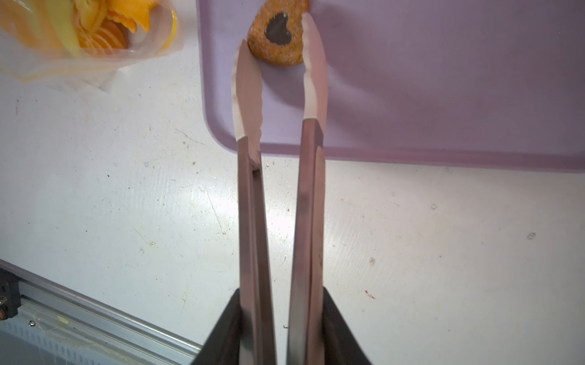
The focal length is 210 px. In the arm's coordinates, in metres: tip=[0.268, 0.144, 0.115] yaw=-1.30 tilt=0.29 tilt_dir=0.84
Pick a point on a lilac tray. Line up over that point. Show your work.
Lilac tray: pixel (458, 79)
Going straight down, the gripper lands at: (285, 298)
Gap right in the picture ~ 0.114 m
Gap up in the picture ~ 0.107 m
Picture right, in the arm's axes = (cos(yaw), sin(yaw)) = (cos(-1.30), sin(-1.30)) = (0.267, -0.964)
Picture up, in the arm's axes = (-sin(yaw), cos(yaw)) = (0.964, 0.267)
Move = gap right * picture right + gap up * picture up = 0.114 * (0.267, -0.964) + 0.107 * (0.964, 0.267) = (0.134, -0.081) m
New position = tip + move = (0.268, 0.144) + (0.134, -0.081) = (0.402, 0.063) m
Length of the move = sqrt(0.134**2 + (-0.081)**2) = 0.157 m
Lined up to begin with (within 0.02 m)? 0.157 >= 0.02, so no
